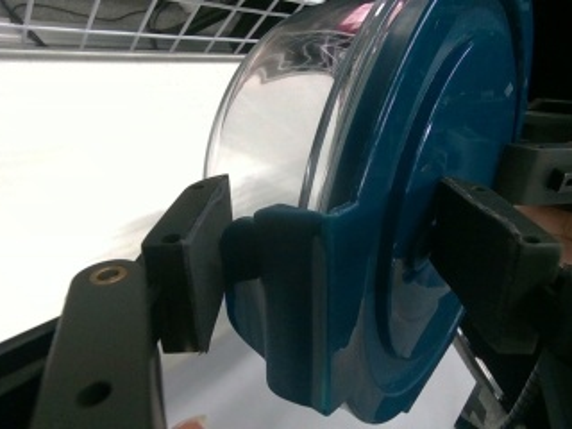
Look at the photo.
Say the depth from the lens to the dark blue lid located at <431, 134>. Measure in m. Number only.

0.095

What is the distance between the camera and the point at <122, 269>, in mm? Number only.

75

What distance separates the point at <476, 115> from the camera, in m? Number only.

0.121

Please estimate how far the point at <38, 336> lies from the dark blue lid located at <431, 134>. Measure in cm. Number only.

9.3

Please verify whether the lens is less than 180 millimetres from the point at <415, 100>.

Yes

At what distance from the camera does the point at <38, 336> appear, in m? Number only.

0.070

